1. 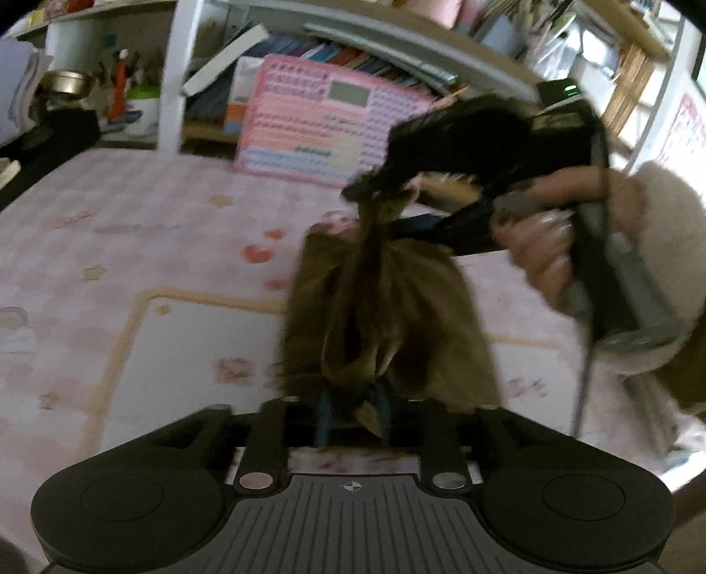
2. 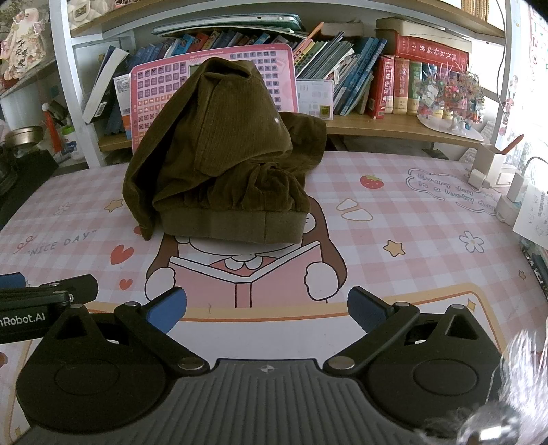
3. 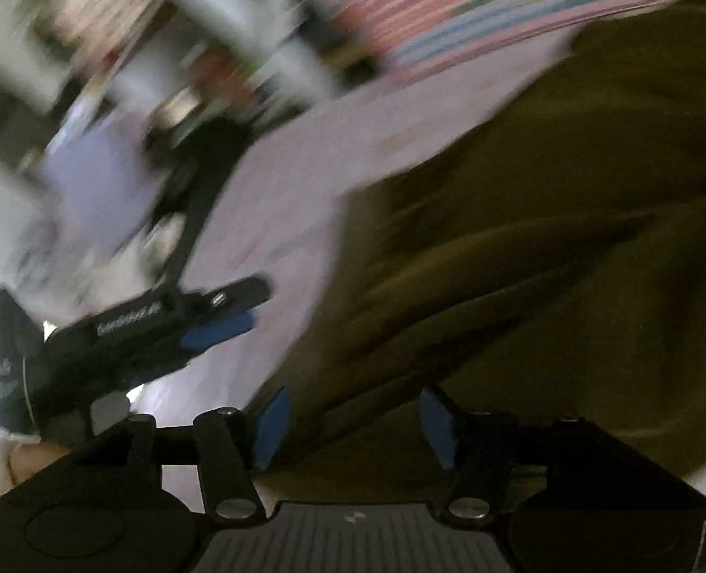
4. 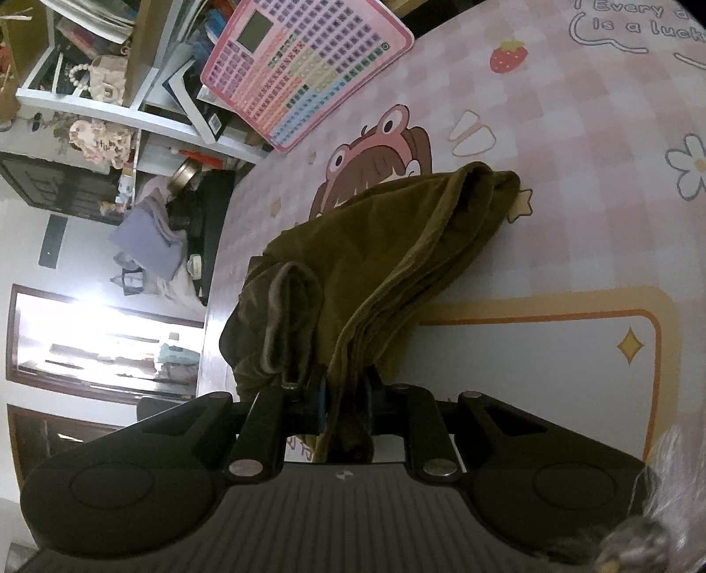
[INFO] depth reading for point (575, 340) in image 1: 16.5 in
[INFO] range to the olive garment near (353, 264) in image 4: 11.5 in
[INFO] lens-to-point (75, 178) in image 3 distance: 21.4 in
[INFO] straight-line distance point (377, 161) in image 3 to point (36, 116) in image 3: 61.4 in
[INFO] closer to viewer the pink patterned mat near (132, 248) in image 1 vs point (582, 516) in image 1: point (582, 516) in image 1
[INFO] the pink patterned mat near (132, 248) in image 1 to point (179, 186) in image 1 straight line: 6.2 in
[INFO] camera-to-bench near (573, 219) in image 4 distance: 6.0 in
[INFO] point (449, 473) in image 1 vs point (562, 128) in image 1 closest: point (449, 473) in image 1
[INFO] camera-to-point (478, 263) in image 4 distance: 8.1 in
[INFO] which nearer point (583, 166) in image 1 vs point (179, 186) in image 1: point (583, 166) in image 1
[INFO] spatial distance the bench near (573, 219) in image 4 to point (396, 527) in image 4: 7.3 in
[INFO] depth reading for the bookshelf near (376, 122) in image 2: 18.6 in
